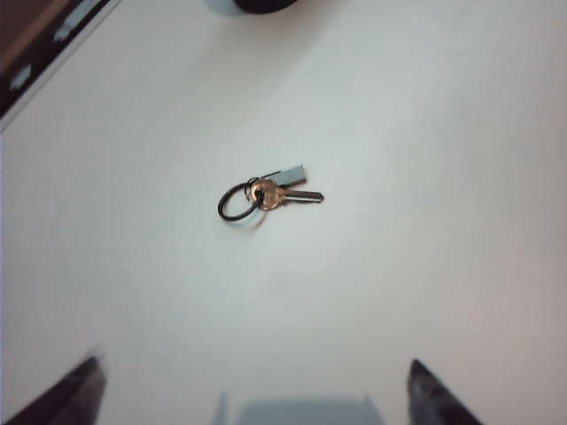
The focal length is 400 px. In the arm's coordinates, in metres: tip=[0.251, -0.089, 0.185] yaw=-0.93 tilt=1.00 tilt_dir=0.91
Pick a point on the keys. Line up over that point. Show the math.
Keys: at (267, 197)
Where the gripper would land: (375, 394)
Error right in the picture ≈ -0.067 m
Error up in the picture ≈ 0.129 m
Picture right, in the arm's axes = (cos(yaw), sin(yaw)) = (cos(-0.93), sin(-0.93)) = (0.598, -0.802)
Picture up, in the arm's axes = (-sin(yaw), cos(yaw)) = (0.802, 0.598)
Move = error right · picture right + error up · picture up = -0.067 · (0.598, -0.802) + 0.129 · (0.802, 0.598) = (0.063, 0.131) m
New position = tip + move = (0.251, -0.089) + (0.063, 0.131) = (0.314, 0.042) m
Length of the move = √(0.063² + 0.131²) = 0.145 m
Lined up before moving (within 0.02 m)? 0.145 ≥ 0.02, so no
